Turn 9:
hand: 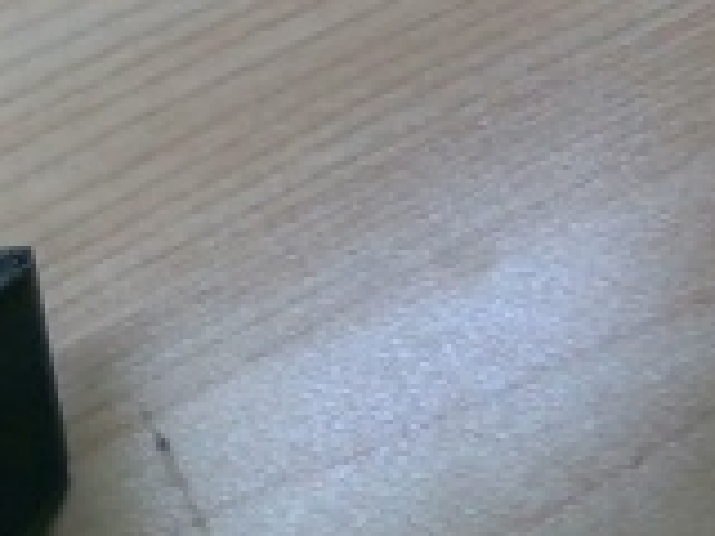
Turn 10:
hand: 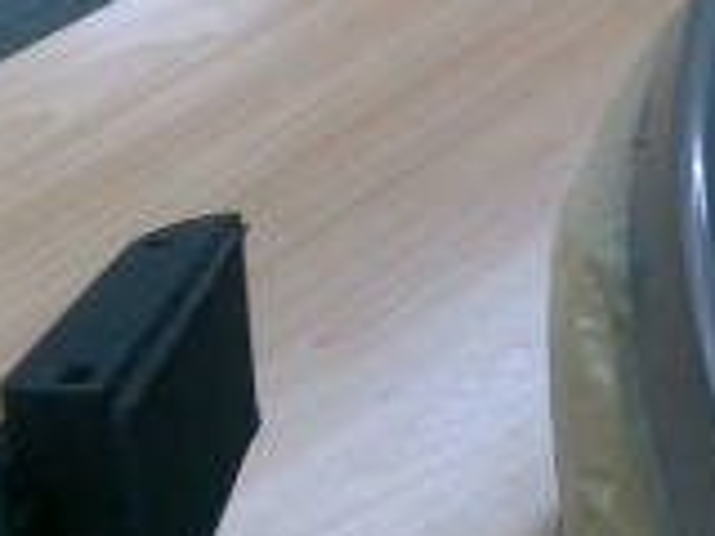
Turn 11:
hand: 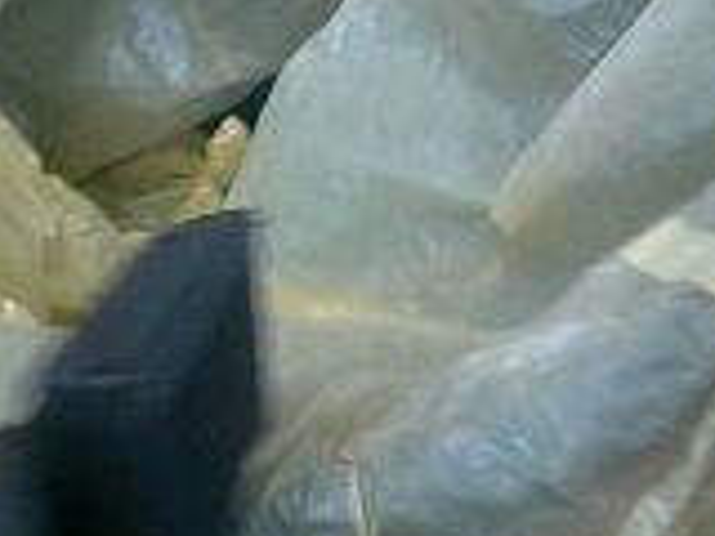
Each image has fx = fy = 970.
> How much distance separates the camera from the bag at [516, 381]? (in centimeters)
9.7 cm
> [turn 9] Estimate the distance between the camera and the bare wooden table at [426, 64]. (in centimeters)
11.3 cm
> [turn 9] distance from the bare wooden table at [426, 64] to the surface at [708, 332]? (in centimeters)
4.4 cm
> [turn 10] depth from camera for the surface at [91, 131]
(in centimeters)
47.3 cm
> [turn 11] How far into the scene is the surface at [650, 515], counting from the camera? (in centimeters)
9.5 cm
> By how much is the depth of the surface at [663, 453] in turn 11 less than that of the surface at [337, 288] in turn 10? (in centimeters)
33.7 cm
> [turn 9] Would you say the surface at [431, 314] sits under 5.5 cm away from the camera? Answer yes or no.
No
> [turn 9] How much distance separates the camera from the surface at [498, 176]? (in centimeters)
10.7 cm
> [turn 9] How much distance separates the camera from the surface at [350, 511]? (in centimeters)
9.4 cm
